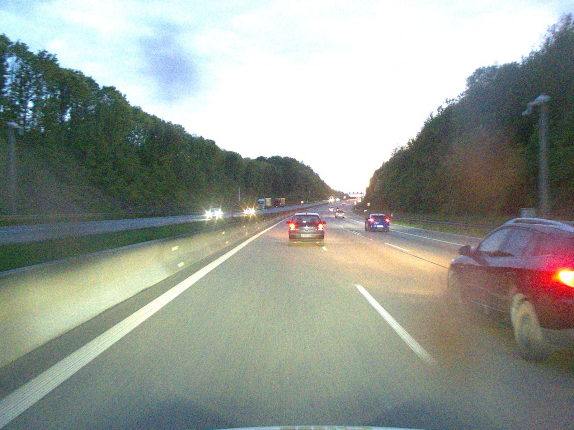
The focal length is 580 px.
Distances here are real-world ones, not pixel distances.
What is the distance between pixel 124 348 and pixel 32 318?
3.59ft

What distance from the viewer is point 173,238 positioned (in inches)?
580

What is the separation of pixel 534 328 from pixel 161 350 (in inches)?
157

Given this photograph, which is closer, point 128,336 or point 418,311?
point 128,336

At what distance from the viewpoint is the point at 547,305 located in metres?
5.76

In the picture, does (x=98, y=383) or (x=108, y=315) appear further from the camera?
(x=108, y=315)

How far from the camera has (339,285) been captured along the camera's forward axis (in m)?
12.2

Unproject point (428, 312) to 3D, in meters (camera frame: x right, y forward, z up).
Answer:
(2.18, 8.94, -1.44)

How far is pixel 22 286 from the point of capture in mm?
6380

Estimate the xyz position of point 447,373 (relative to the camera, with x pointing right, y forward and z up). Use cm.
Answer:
(155, 556, -146)

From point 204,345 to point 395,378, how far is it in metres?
2.26

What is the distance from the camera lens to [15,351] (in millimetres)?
5830

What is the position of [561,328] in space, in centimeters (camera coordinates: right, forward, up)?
(266, 557, -105)

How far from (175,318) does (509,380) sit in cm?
461

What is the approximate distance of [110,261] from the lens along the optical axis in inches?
374

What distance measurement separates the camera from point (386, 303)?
9.76m

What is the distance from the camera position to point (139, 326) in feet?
24.7

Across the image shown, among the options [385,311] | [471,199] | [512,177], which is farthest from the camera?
[471,199]

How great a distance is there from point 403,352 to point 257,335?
1806mm

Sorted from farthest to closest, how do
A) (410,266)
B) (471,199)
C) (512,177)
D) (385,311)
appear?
(471,199) → (512,177) → (410,266) → (385,311)

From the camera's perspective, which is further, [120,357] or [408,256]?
[408,256]

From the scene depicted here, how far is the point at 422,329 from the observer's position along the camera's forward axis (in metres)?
7.74

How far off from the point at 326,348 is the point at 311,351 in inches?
10.6
